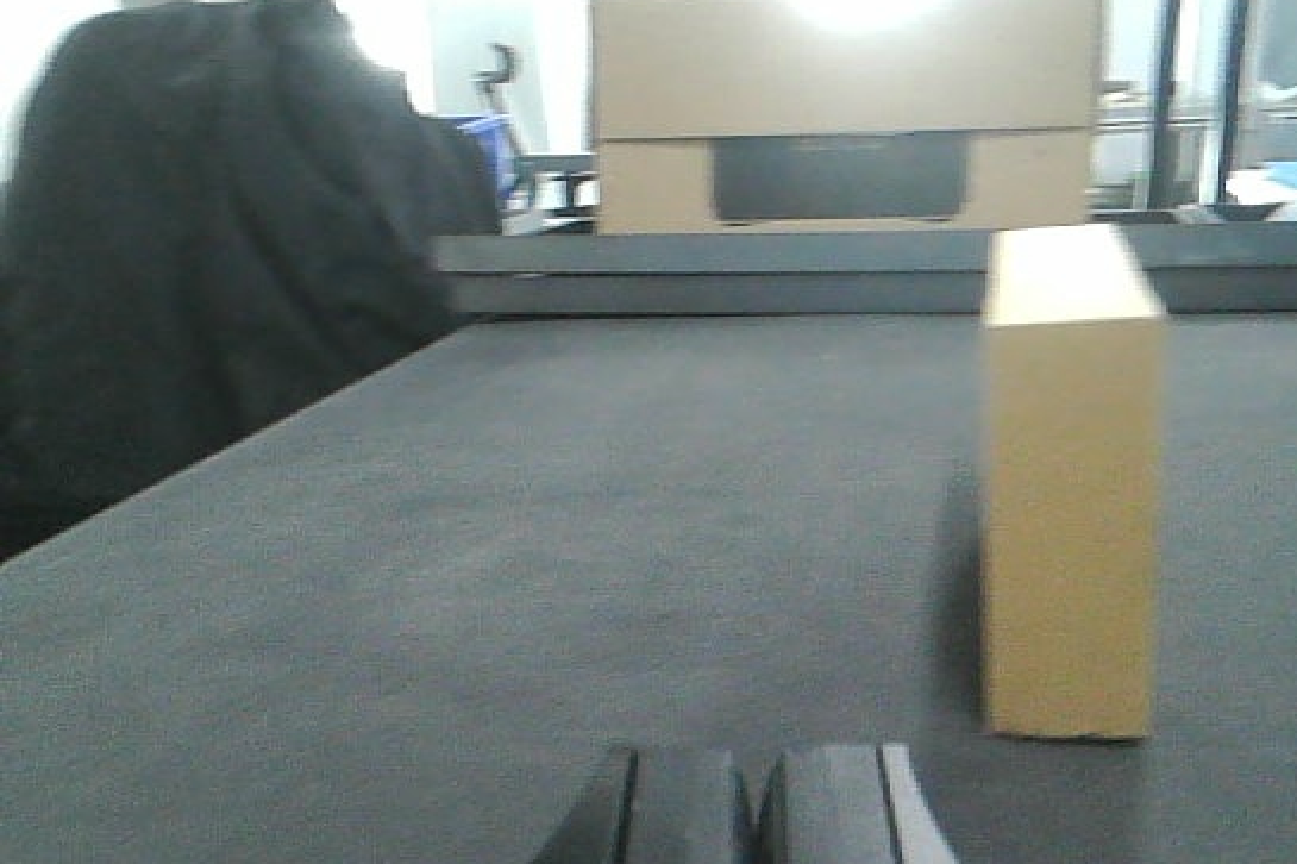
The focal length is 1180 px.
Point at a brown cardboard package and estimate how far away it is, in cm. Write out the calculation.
Pixel: (1076, 320)
Edge pixels: (986, 481), (1155, 482)
Apparent span = √((1155 − 986)² + (482 − 481)²) = 169 px
True span ≈ 5.3 cm
Distance from the camera = focal length × true span / apparent span = 1180 × 5.3 / 169 = 37.0 cm
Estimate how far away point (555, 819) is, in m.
0.392
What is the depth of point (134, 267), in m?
1.342
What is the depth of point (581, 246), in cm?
116.4
